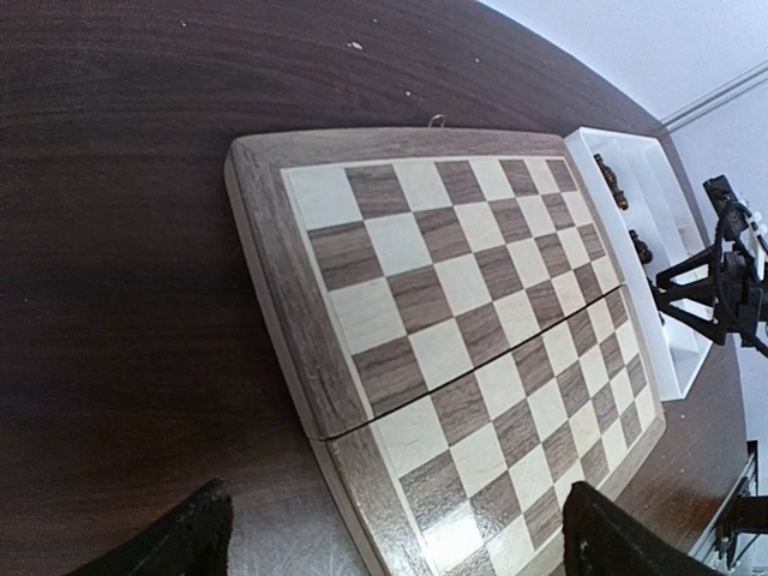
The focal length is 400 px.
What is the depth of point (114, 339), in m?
0.14
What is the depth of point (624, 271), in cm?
31.7
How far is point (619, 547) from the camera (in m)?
0.06
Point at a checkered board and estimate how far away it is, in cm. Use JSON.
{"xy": [447, 261], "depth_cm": 21.4}
